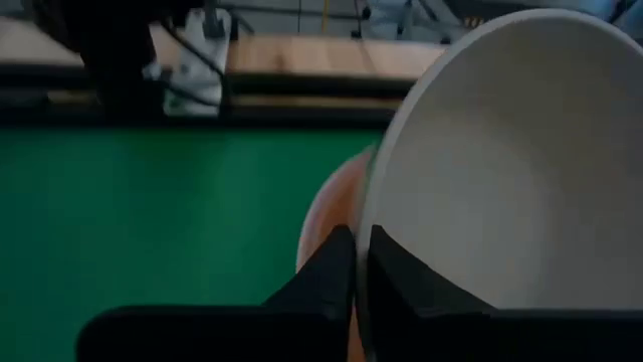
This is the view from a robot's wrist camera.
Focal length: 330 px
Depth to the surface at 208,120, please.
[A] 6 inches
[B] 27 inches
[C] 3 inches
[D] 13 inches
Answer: D
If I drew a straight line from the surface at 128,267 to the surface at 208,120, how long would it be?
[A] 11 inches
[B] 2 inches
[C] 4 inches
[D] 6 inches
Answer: D
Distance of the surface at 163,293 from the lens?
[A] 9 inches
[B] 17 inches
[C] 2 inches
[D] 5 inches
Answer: A
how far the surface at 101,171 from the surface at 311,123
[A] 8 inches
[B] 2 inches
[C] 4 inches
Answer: A
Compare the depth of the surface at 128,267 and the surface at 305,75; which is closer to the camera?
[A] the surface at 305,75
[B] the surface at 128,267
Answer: B
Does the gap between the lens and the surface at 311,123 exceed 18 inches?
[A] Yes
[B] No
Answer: B
